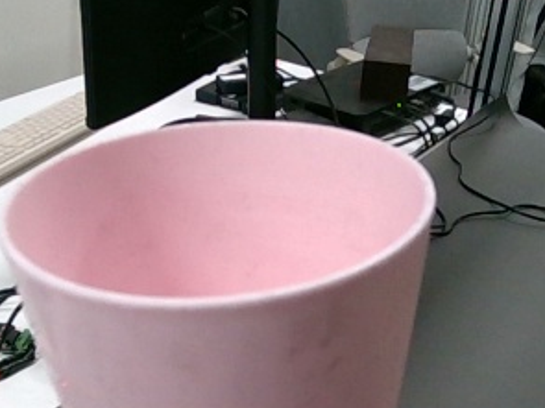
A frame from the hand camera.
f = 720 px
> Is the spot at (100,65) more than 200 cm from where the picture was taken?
no
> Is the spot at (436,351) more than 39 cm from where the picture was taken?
yes
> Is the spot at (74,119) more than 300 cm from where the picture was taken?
no
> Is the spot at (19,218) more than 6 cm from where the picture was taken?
yes
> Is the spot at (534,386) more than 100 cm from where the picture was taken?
no
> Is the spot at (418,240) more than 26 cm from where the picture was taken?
no
